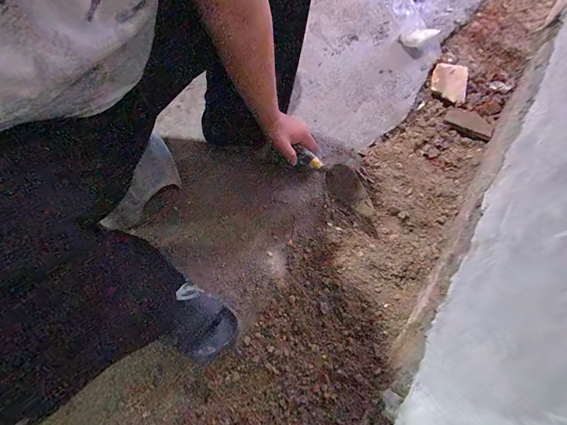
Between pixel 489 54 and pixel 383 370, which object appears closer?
pixel 383 370

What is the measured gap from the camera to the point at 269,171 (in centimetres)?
69.3

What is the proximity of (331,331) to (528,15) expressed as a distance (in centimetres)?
132.5

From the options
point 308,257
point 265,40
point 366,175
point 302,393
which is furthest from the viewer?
point 366,175

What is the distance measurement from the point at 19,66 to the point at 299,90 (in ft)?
2.497

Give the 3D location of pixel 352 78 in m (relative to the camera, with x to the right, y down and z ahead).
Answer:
(0.211, -0.411, 0.911)

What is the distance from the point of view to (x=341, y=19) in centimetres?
102.1

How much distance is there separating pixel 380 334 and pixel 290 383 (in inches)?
7.92

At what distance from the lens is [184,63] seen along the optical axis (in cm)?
49.8

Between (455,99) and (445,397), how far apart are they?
2.655 ft

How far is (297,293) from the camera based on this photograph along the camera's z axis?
2.138ft

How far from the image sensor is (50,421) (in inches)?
20.12

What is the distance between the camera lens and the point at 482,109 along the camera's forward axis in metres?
0.929

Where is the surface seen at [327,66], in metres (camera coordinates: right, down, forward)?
(0.136, -0.455, 0.920)

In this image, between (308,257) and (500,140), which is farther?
(500,140)

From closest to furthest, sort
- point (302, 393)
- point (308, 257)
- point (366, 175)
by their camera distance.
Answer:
1. point (302, 393)
2. point (308, 257)
3. point (366, 175)

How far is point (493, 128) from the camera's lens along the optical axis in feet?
2.839

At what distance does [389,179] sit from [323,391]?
0.499 metres

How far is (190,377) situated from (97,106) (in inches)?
19.30

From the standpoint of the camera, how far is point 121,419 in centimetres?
53.8

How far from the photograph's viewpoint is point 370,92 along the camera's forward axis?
0.888 m

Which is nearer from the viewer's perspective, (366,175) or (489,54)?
(366,175)

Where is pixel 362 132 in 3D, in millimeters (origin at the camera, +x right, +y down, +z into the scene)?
(217, -220, 828)
